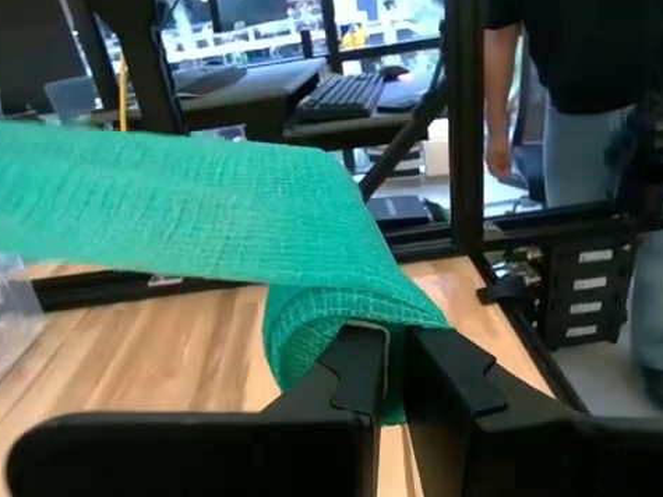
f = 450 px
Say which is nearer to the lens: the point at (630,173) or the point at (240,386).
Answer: the point at (240,386)
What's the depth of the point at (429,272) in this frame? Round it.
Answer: 60 cm
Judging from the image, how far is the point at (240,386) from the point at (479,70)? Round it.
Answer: 44 cm
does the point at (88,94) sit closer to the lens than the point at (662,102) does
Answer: no
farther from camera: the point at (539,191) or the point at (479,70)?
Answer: the point at (539,191)
